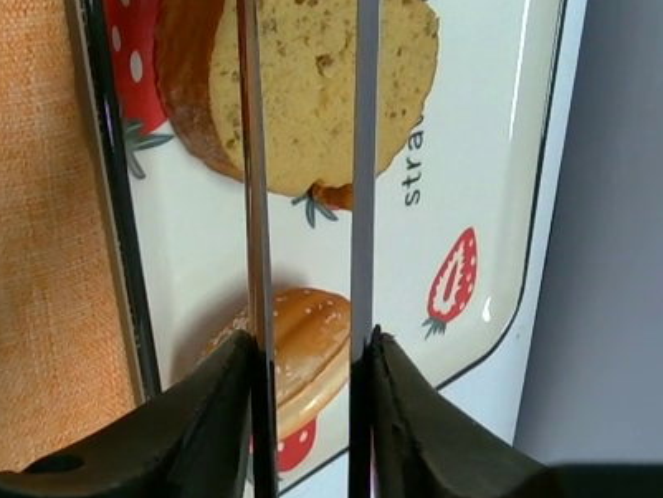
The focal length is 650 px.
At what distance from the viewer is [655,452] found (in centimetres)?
47.0

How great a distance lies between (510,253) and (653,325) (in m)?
0.126

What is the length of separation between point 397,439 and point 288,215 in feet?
0.642

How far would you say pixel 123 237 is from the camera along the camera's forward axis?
0.701 feet

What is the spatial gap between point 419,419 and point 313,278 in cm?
21.1

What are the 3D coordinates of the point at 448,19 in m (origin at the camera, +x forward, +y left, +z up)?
(0.308, -0.055, 0.108)

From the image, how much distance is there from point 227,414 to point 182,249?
0.151 m

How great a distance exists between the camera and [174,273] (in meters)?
0.247

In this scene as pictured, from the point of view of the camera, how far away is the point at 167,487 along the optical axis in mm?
69

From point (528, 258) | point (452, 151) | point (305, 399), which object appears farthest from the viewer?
point (528, 258)

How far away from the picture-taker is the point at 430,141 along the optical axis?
1.079ft

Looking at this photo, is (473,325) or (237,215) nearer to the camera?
(237,215)

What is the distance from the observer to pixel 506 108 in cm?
36.4

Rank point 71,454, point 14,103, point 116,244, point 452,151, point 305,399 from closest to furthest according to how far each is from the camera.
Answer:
point 71,454
point 14,103
point 116,244
point 305,399
point 452,151

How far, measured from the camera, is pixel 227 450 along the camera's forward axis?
10.3 cm

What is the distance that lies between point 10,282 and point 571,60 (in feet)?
1.148

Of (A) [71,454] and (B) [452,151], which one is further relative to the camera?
(B) [452,151]

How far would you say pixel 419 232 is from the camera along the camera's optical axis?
348 mm

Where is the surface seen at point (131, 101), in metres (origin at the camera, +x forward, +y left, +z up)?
(0.210, 0.064, 0.047)

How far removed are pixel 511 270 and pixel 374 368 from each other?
321 millimetres

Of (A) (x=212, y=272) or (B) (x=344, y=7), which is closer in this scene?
(B) (x=344, y=7)

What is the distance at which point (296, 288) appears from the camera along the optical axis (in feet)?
0.901

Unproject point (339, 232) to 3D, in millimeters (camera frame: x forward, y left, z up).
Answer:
(304, -4, 8)
